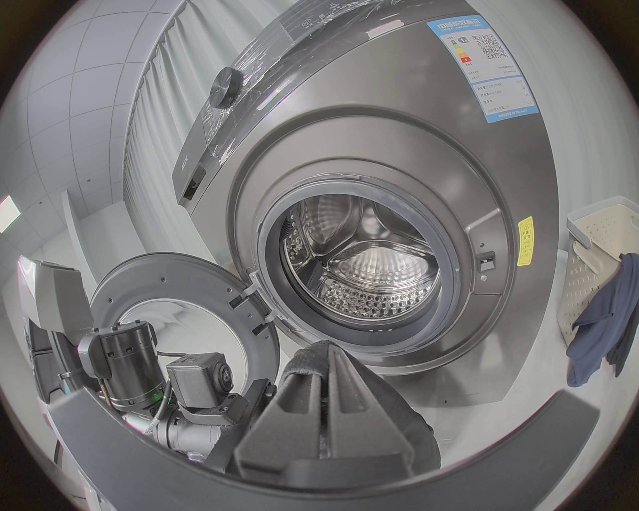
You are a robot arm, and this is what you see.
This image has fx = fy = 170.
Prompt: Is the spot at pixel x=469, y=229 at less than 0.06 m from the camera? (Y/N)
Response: N

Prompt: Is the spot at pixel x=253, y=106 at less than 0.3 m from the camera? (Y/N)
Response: Y

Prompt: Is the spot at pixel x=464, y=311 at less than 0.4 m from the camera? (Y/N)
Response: Y

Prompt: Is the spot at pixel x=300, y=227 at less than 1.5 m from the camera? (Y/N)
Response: Y

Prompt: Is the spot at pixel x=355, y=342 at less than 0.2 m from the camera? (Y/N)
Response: N

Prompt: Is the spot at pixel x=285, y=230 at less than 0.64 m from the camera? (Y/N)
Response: Y

